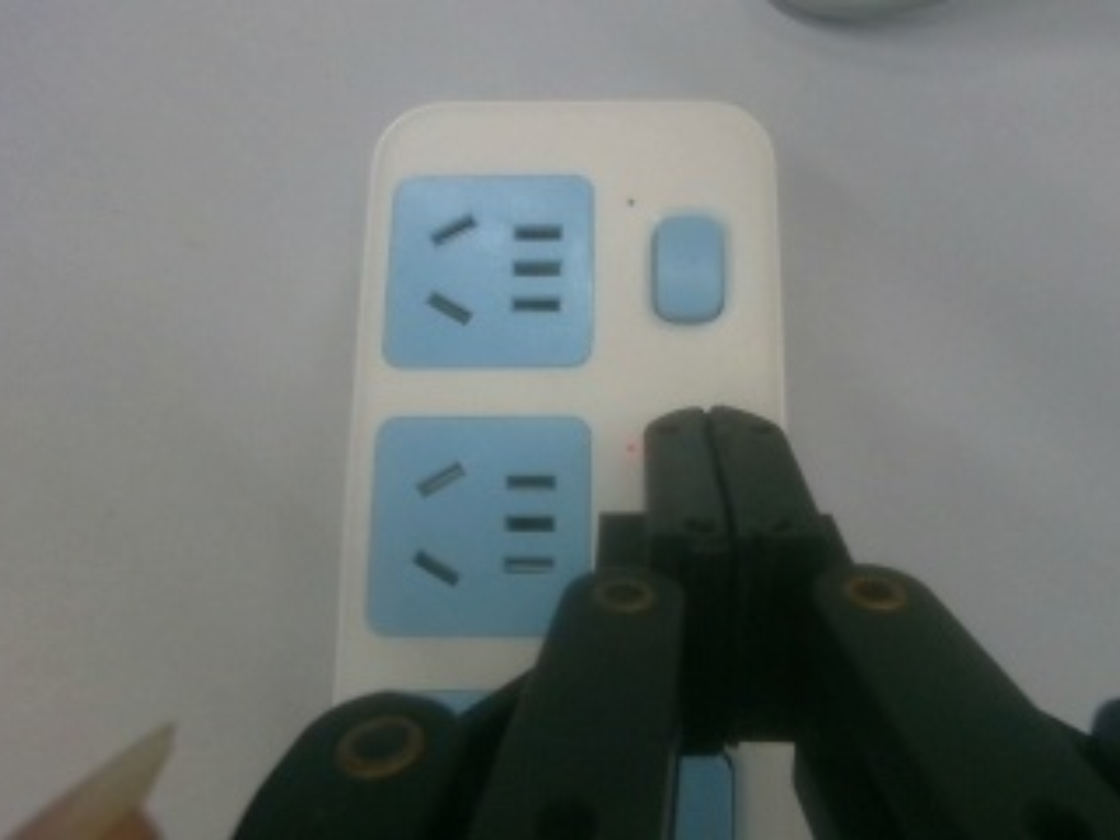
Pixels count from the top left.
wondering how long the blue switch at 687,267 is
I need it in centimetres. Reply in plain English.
Measured along its longest side, the blue switch at 687,267 is about 1.9 centimetres.
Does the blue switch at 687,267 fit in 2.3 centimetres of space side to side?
yes
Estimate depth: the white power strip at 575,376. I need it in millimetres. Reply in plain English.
Relative to the camera, the white power strip at 575,376 sits at a depth of 123 millimetres.
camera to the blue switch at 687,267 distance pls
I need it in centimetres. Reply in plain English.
The estimated depth of the blue switch at 687,267 from the camera is 12.6 centimetres.
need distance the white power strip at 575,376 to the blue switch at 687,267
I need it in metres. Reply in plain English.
From the white power strip at 575,376 to the blue switch at 687,267 it is 0.026 metres.
